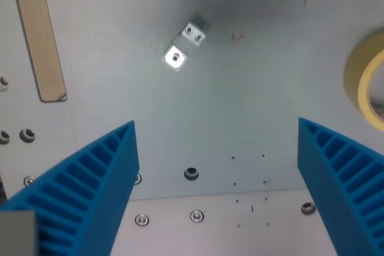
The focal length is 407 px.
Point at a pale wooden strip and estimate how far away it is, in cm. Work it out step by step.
Location: (37, 14)
Edges: (21, 20), (49, 13)
Span in pixels = √((49 − 21)² + (20 − 13)²) = 29 px
Real span ≈ 3.2 cm
Depth = focal length × real span / span in pixels = 407 × 3.2 / 29 = 44.9 cm
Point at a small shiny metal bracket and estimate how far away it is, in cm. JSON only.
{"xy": [183, 47], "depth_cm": 42.7}
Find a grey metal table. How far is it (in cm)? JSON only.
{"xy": [265, 82], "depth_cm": 46.5}
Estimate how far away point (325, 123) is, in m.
0.486
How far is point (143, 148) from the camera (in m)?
0.497
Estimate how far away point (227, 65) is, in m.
0.457
